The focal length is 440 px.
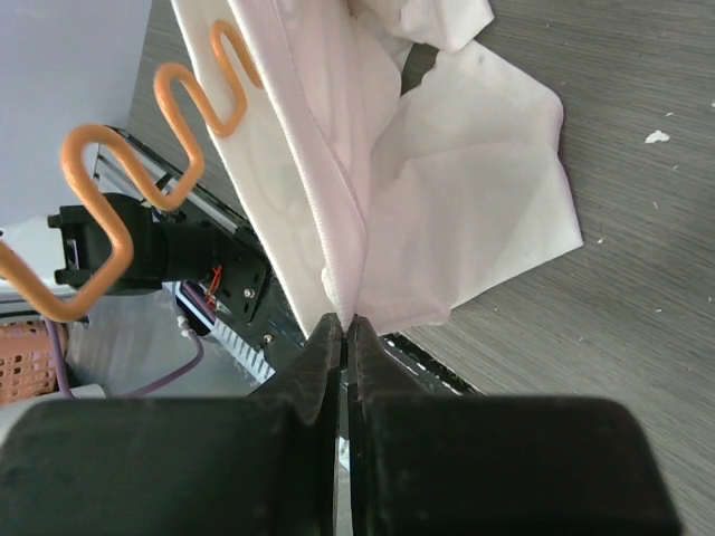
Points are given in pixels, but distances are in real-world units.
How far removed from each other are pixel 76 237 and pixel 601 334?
0.395 meters

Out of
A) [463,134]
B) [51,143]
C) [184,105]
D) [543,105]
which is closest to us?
[543,105]

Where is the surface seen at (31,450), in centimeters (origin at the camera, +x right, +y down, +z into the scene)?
(-2.4, 1.3, 3.2)

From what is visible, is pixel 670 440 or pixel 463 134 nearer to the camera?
pixel 670 440

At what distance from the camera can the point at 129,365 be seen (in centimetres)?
62.2

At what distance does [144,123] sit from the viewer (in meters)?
0.577

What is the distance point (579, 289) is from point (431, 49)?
0.640 ft

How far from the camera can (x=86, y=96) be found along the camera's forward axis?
60.3 centimetres

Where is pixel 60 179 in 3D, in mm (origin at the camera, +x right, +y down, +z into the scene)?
(-427, -138, 638)

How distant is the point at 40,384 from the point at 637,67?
901 millimetres

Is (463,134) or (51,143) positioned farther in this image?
(51,143)

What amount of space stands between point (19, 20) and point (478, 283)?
60.7cm

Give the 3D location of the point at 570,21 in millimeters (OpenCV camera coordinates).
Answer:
(134, -154, 266)

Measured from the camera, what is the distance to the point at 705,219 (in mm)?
231

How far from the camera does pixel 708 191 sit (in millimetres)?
230

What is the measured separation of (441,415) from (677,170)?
0.275 metres

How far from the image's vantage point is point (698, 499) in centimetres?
23.9

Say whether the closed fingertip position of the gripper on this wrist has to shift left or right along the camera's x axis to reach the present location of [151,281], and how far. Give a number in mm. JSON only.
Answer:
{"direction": "left", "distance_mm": 181}

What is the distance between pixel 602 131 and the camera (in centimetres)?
25.8

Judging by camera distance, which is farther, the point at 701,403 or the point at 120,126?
the point at 120,126

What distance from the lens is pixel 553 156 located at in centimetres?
26.9

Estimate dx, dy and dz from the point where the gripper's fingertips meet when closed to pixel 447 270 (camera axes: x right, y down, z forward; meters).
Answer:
(0.068, -0.019, 0.152)

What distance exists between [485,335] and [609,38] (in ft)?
0.648

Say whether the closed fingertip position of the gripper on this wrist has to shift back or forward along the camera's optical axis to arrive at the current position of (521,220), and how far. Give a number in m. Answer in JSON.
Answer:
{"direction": "forward", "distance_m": 0.133}

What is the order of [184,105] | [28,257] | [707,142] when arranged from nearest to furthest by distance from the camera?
[707,142], [28,257], [184,105]

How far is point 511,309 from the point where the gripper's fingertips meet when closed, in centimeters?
18.4

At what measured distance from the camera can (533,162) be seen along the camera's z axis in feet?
0.898
